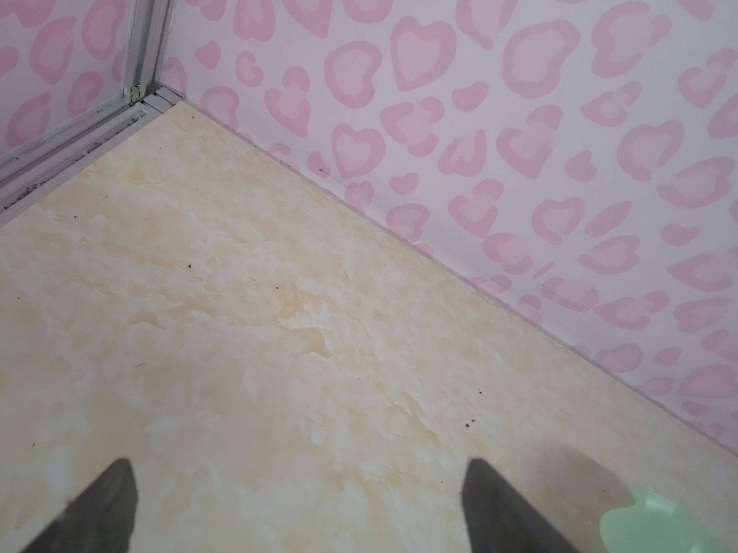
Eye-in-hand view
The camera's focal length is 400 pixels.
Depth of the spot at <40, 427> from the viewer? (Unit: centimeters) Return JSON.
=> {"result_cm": 21.2}
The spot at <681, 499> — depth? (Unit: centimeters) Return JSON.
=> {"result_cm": 56.3}
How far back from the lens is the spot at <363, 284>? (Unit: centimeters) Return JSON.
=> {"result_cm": 46.2}
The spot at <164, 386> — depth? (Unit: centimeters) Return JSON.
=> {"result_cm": 26.9}
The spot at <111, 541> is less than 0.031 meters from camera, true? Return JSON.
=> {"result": false}
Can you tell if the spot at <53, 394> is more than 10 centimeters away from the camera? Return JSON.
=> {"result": true}
